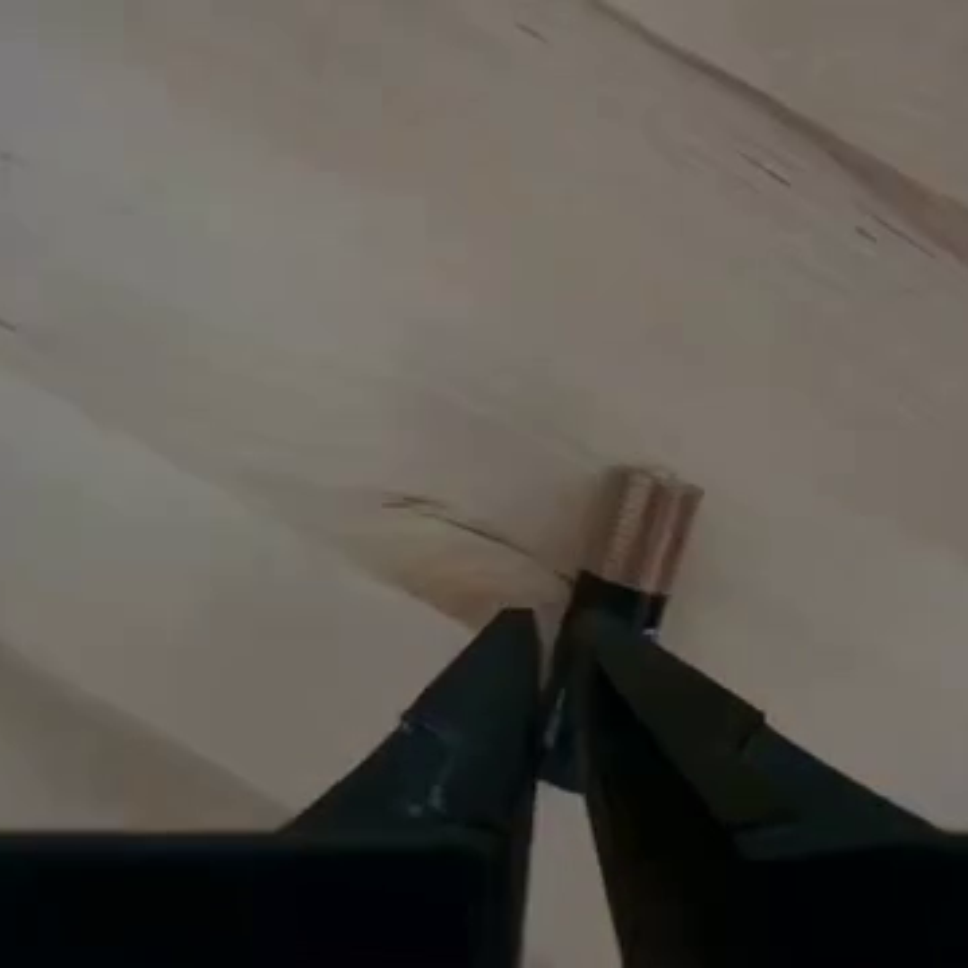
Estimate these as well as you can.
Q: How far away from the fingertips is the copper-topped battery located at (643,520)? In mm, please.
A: 29 mm
